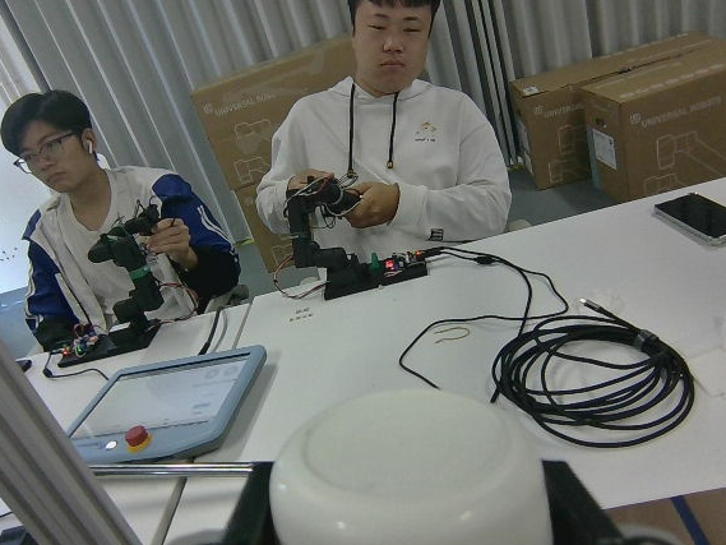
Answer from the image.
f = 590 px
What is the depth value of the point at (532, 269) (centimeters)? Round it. 99cm
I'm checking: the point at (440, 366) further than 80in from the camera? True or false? False
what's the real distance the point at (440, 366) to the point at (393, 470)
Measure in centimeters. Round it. 74cm
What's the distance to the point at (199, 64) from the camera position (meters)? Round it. 3.08m
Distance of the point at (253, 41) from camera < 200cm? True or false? False
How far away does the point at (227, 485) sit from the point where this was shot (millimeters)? 756mm
